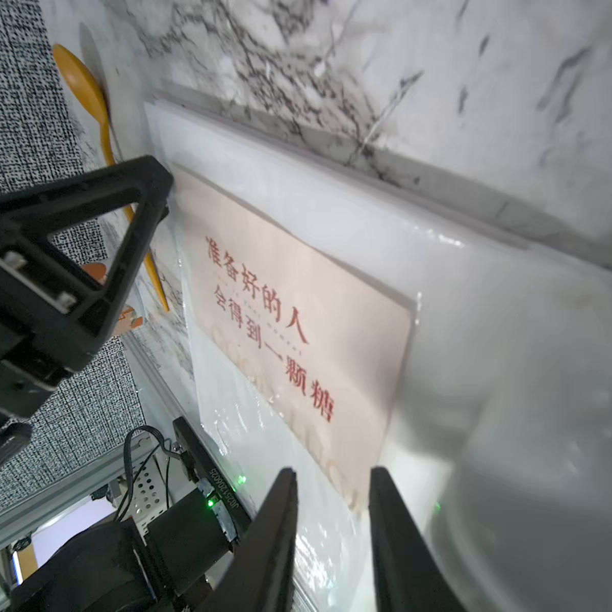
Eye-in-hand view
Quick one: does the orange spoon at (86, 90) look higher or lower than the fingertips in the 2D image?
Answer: Higher.
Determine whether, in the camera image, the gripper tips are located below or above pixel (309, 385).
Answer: Below.
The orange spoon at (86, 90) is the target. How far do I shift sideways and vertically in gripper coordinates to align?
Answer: Left: 0.166 m, then up: 0.101 m.
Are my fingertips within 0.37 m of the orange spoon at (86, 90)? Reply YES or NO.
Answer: YES.
